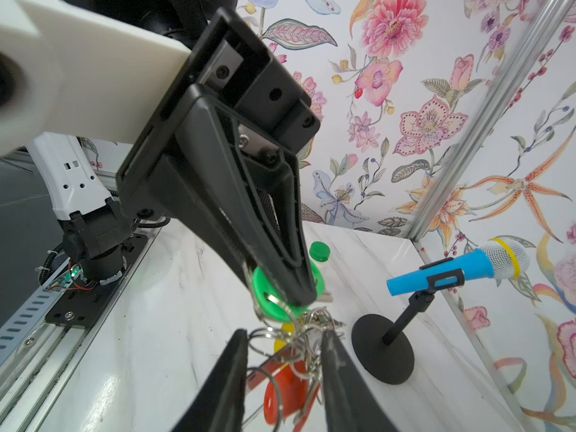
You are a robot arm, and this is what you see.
Taking error as where the robot ended minus where it should be, in image x increasing rightward: if it should be at the round green cap at (322, 251) but ended at the blue toy microphone at (499, 260), is the error negative or positive? Answer: positive
Between the claim that the round green cap at (322, 251) is further left than the blue toy microphone at (499, 260) and the claim that the blue toy microphone at (499, 260) is further left than the round green cap at (322, 251), which is mistaken, the first claim or the second claim? Answer: the second claim
